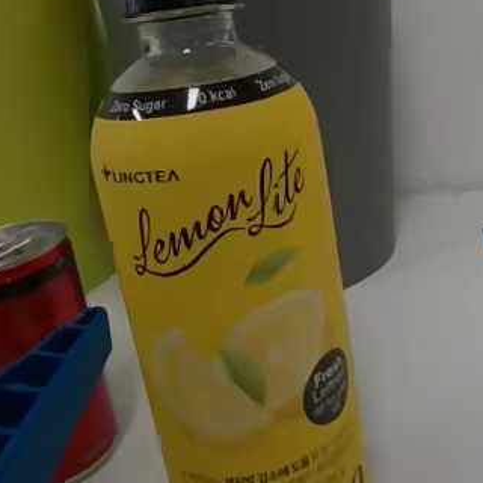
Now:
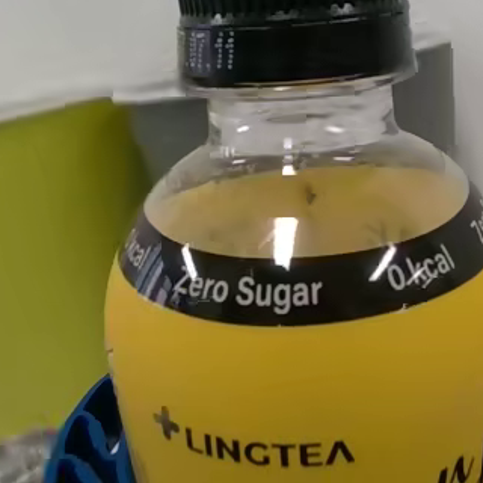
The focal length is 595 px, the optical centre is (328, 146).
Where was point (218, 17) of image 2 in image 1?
moved
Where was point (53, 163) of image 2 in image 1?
[13, 15]
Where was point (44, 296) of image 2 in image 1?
[1, 146]
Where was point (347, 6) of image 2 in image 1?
moved
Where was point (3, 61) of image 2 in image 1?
out of view
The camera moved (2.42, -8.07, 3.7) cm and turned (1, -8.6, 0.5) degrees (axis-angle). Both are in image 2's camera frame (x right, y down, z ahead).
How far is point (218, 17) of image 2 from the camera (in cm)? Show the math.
Match in image 1: it moved, so can't triangulate
Depth ~ 8.1 cm
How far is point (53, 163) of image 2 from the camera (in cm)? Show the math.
Match in image 1: (13, 15)
Lens distortion: small
Corrected for the turn = (13, 15) rotated by (-1, 8.6, -0.5) degrees = (120, 36)
Shift in y = 36 - 163 = -127 px
Pixels from centre = 36 - 146 = -110 px
Depth = (focal length * move down - pixels from centre * move ahead) / shift = (595 * (-8.07) - (-110) * 3.7) / (-127) = (-4801.65 - (-407)) / (-127) = -4394.65 / (-127) = 34.6 cm
